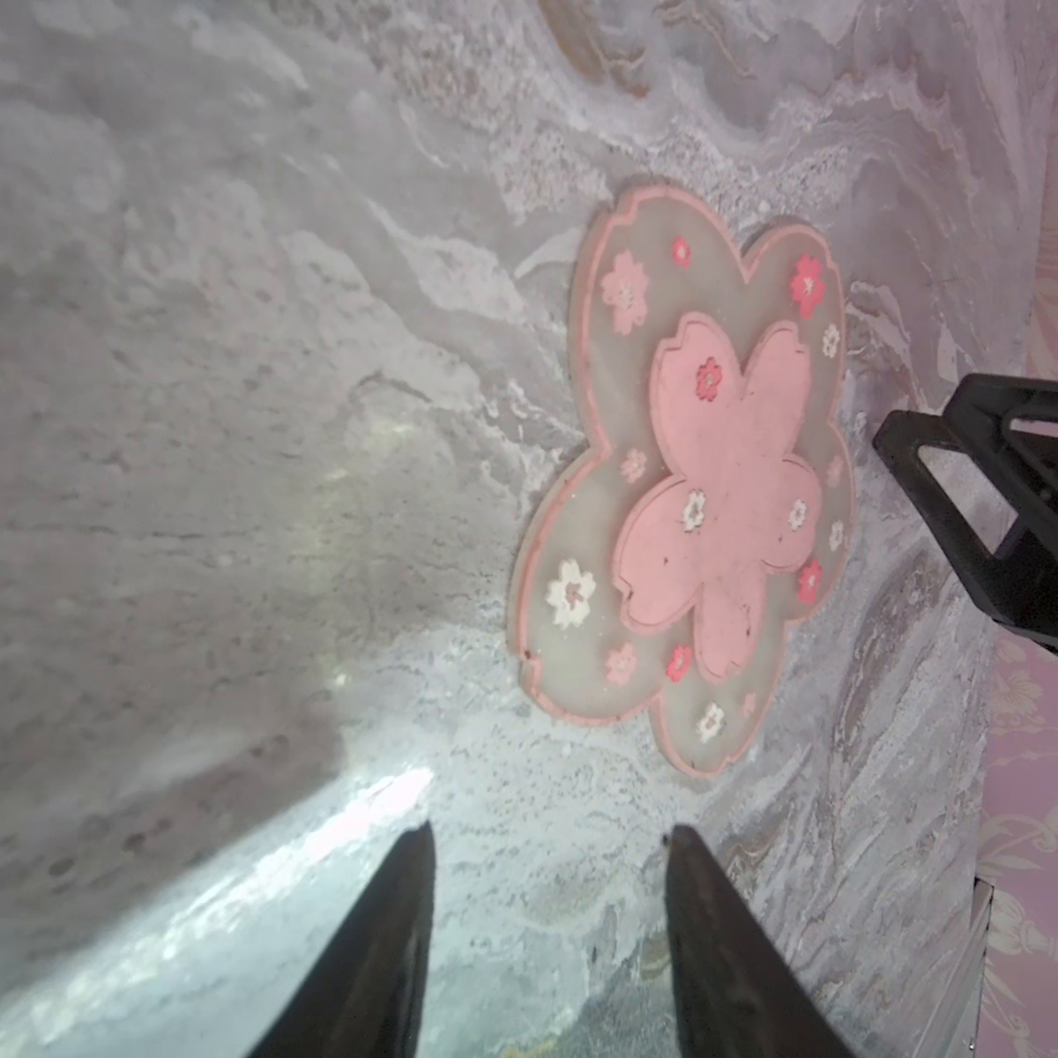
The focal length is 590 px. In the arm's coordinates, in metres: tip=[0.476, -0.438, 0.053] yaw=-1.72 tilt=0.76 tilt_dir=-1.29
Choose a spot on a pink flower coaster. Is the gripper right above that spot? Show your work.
Pink flower coaster: at (689, 538)
Where the gripper would land: (437, 769)
Gap right in the picture ≈ 0.078 m
Gap up in the picture ≈ 0.033 m
Picture right, in the arm's axes = (cos(yaw), sin(yaw)) = (cos(-1.72), sin(-1.72)) = (-0.149, -0.989)
Picture up, in the arm's axes = (-sin(yaw), cos(yaw)) = (0.989, -0.149)
Move = gap right × picture right + gap up × picture up = 0.078 × (-0.149, -0.989) + 0.033 × (0.989, -0.149) = (0.021, -0.082) m
Goal = tip + move = (0.476, -0.438) + (0.021, -0.082) = (0.497, -0.520) m
Distance to move = √(0.021² + (-0.082)²) = 0.085 m
Lined up (within 0.02 m)? 0.085 ≥ 0.02, so no
